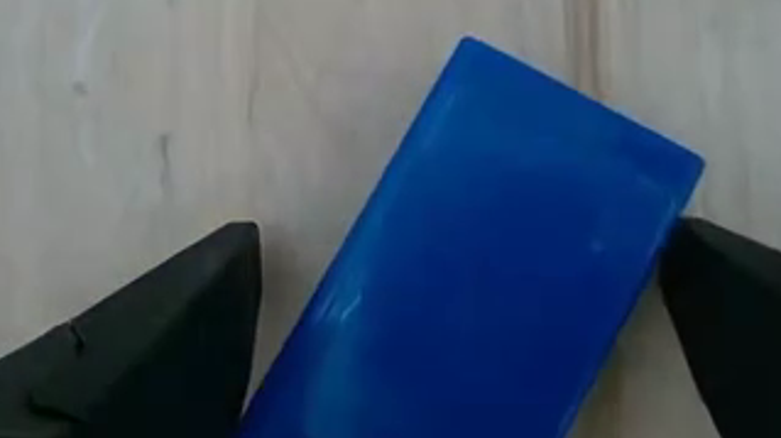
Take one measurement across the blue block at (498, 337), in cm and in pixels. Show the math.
Real span ≈ 3.3 cm
Opposite edges: (341, 252), (588, 386)
Apparent span = √((588 - 341)² + (386 - 252)²) = 281 px
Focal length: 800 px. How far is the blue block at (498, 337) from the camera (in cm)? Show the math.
Depth = focal length · real span / apparent span = 800 · 3.3 / 281 = 9.4 cm
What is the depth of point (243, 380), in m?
0.097
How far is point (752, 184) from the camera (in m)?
0.109
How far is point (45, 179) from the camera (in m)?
0.114
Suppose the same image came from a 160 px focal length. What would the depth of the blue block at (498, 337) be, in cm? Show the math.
Depth = focal length · real span / apparent span = 160 · 3.3 / 281 = 1.9 cm
